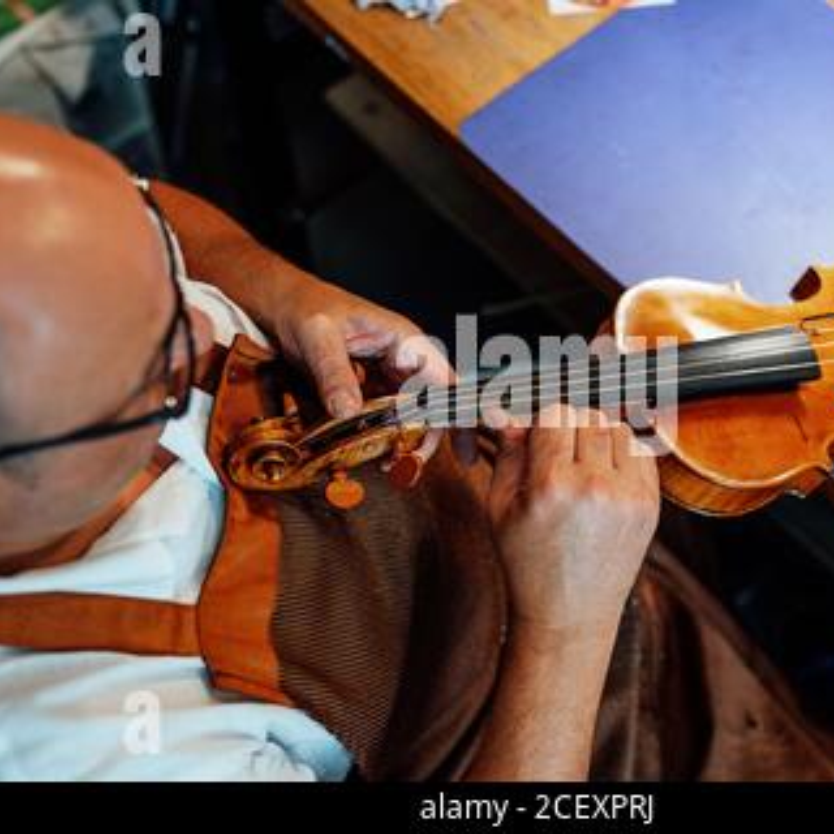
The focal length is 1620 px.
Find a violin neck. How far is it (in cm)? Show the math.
Location: (632, 379)
Edges: (407, 410), (814, 353)
Span in the image = √((814 - 407)² + (410 - 353)²) = 411 px
Actual span ≈ 27.4 cm
Distance from the camera = focal length × actual span / span in the image = 1620 × 27.4 / 411 = 108.0 cm
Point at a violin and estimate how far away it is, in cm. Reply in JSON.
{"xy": [741, 394], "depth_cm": 111.0}
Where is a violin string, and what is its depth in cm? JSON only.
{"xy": [618, 389], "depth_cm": 107.7}
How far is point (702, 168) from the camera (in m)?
1.26
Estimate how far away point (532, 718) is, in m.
1.01
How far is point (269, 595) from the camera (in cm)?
100.5
